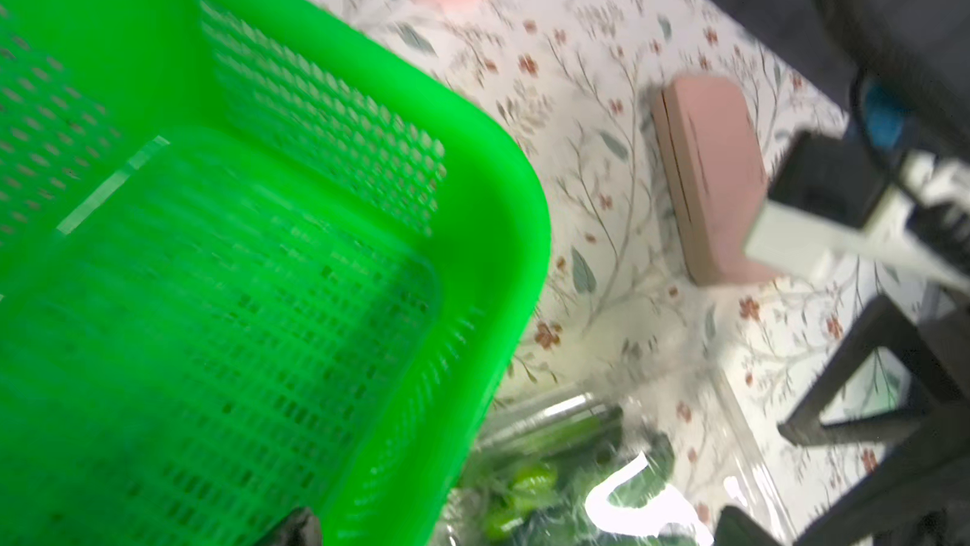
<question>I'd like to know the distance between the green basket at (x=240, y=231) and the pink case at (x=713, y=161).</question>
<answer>0.323 metres</answer>
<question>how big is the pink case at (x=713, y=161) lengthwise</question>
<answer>0.162 metres</answer>
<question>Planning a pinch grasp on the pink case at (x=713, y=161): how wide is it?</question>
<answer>0.071 metres</answer>
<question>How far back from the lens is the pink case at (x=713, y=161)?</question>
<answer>0.304 metres</answer>
